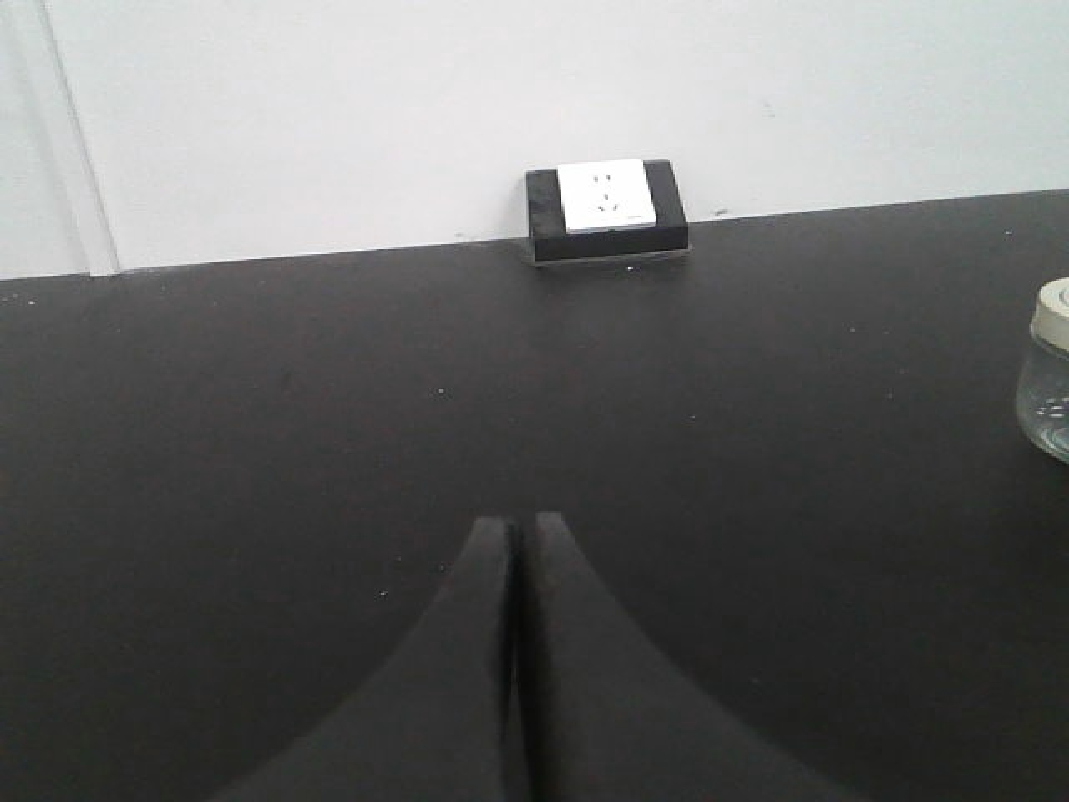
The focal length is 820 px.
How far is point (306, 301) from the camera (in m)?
0.72
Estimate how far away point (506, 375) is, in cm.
56.3
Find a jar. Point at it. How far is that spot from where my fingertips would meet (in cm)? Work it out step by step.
Where the fingertips would meet: pixel (519, 565), depth ≈ 12.0 cm
Jar: pixel (1041, 418), depth ≈ 41.5 cm
Ahead = object depth - fingertip depth = 41.5 - 12.0 = 29.5 cm
Right of the fingertips ≈ 26.1 cm
Down from the fingertips ≈ -0.1 cm
Total distance = sqrt(ahead^2 + right^2 + down^2) = sqrt(29.5^2 + 26.1^2 + (-0.1)^2) = 39.4 cm
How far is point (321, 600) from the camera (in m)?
0.37
